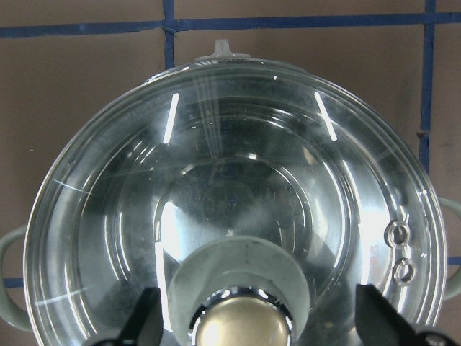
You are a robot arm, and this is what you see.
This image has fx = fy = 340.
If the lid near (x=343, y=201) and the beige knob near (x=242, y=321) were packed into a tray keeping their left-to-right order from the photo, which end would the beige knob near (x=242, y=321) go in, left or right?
Left.
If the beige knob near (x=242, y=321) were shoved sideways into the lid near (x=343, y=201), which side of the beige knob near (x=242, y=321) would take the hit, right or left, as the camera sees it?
Right.
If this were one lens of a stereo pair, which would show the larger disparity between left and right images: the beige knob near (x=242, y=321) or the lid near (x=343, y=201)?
The beige knob.
